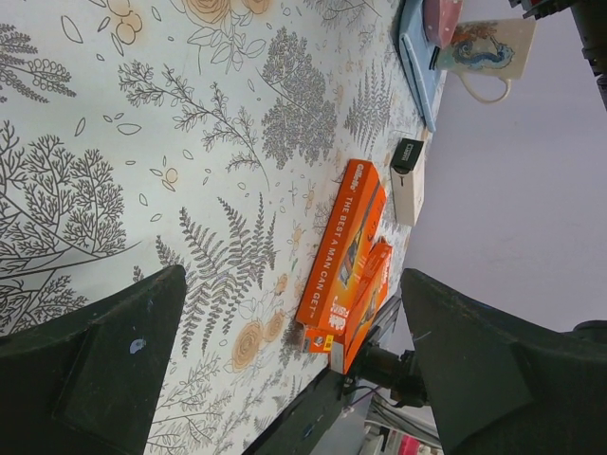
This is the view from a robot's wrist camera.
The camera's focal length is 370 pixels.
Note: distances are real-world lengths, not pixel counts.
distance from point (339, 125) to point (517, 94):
61 cm.
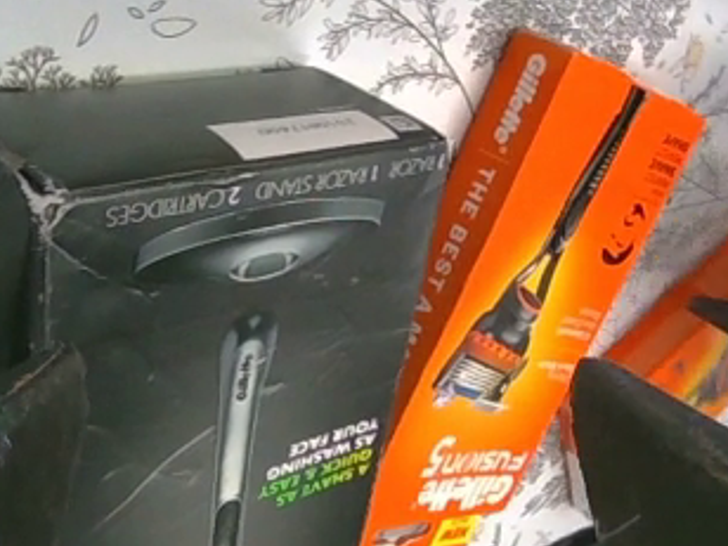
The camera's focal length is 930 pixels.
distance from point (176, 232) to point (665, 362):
34 cm.
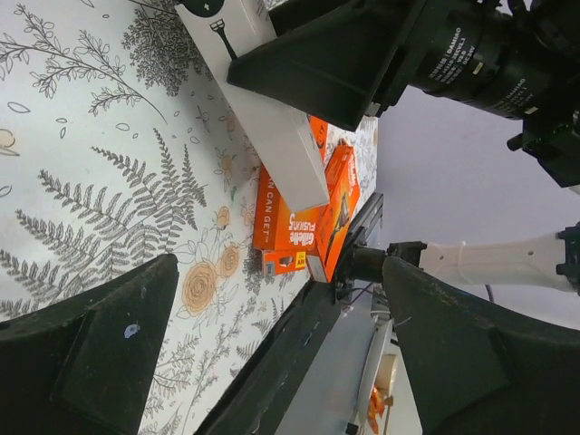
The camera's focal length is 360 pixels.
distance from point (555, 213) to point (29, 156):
90 cm.
